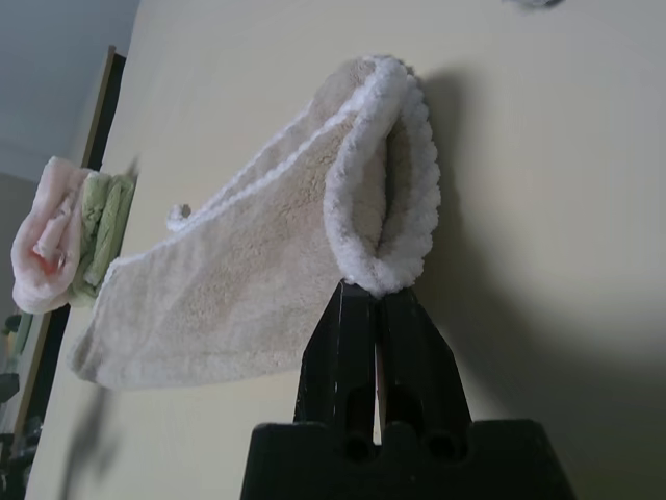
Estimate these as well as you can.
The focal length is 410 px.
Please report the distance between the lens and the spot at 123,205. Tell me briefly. Roughly 51.7 cm.
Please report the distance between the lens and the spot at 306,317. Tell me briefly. Roughly 16.0 cm.
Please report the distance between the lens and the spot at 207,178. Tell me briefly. Roughly 31.9 cm.
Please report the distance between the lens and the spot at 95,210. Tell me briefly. Roughly 50.1 cm.
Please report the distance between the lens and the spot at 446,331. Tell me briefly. Roughly 12.3 cm.
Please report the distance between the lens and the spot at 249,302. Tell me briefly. Roughly 18.9 cm.
